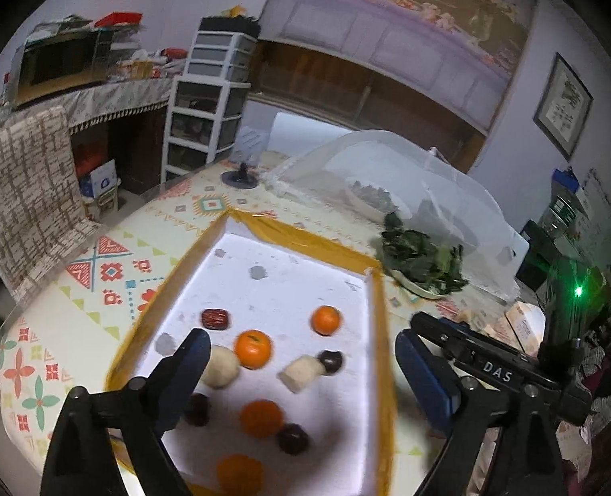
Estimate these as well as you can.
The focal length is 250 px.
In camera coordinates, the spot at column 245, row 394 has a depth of 186 mm.
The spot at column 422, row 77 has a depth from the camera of 1035 mm.
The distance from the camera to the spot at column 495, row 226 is 502 mm.
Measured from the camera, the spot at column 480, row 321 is 402 mm away.
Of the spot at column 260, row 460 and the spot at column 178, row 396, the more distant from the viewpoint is the spot at column 260, row 460.
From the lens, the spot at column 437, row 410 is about 62 mm away.
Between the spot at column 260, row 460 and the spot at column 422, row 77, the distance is 1616 mm.
